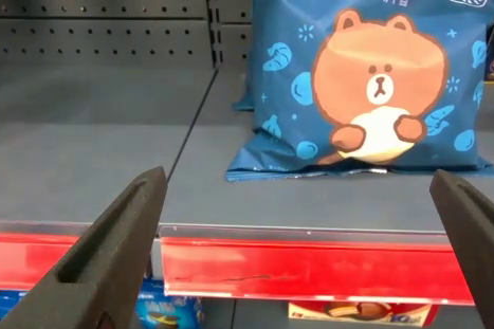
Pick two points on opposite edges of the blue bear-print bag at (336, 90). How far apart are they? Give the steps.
Physical size ≈ 17.8 cm
Opposite edges: (248, 90), (482, 90)
Size in the image = 482 − 248 = 234 px
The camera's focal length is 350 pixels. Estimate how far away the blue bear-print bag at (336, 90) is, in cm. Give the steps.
Distance from the camera = focal length × physical size / size in the image = 350 × 17.8 / 234 = 26.6 cm
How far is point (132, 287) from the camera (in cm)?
9.3
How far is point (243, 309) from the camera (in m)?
0.633
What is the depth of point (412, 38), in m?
0.240
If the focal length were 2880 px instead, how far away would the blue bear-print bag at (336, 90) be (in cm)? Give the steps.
Distance from the camera = focal length × physical size / size in the image = 2880 × 17.8 / 234 = 219.1 cm
